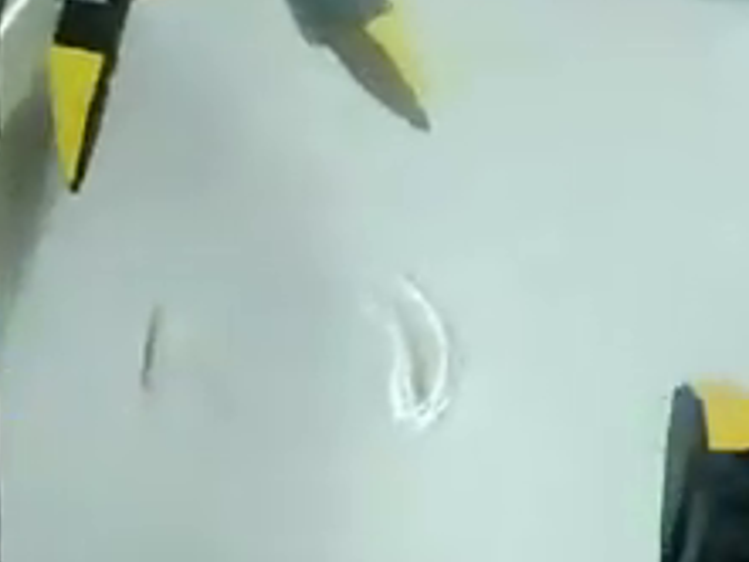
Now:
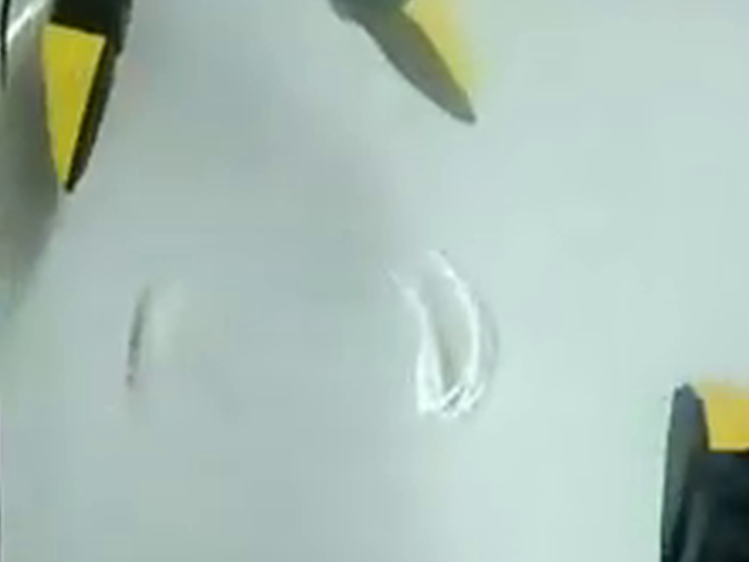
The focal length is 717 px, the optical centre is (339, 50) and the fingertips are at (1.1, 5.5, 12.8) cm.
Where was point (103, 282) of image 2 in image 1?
[101, 290]
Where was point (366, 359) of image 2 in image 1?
[344, 371]
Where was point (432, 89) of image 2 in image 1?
[391, 99]
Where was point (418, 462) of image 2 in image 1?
[394, 465]
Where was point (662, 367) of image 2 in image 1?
[624, 378]
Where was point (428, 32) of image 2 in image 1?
[390, 52]
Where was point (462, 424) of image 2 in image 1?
[431, 432]
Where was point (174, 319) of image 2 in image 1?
[176, 328]
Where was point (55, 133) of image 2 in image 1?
[61, 145]
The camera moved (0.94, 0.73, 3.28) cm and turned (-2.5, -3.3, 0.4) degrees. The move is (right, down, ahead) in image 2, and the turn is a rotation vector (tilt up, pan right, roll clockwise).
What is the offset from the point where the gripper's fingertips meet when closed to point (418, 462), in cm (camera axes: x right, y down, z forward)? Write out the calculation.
Match in image 1: (394, 465)
Lens distortion: too large to triangulate
Depth by eye ≈ 17.6 cm
Right of the camera ≈ 2.2 cm
Down from the camera ≈ 11.6 cm
Offset = (right, down, depth) - fingertips = (2.2, 11.6, 17.6) - (1.1, 5.5, 12.8) = (1.1, 6.1, 4.8) cm
Would closing now pinch that exact spot? no
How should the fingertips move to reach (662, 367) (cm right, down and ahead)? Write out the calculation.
Match in image 1: (624, 378)
Lens distortion: large, but it mostly cancels out here
With the camera's turn undone = (624, 378) rotated by (2.5, 3.3, -0.4) degrees = (669, 346)
Disparity in y = 346 - 367 = -21 px
Pixels from centre = 346 - 50 = 296 px
Depth = (focal length * move down - pixels from centre * move ahead) / disparity = (717 * 0.73 - 296 * 3.28) / (-21) = (523.41 - 970.88) / (-21) = -447.47 / (-21) = 21.3 cm
Right of the camera ≈ 11.2 cm
Down from the camera ≈ 11.0 cm
Offset = (right, down, depth) - fingertips = (11.2, 11.0, 21.3) - (1.1, 5.5, 12.8) = (10.1, 5.5, 8.5) cm
Would closing now pinch that exact spot? no
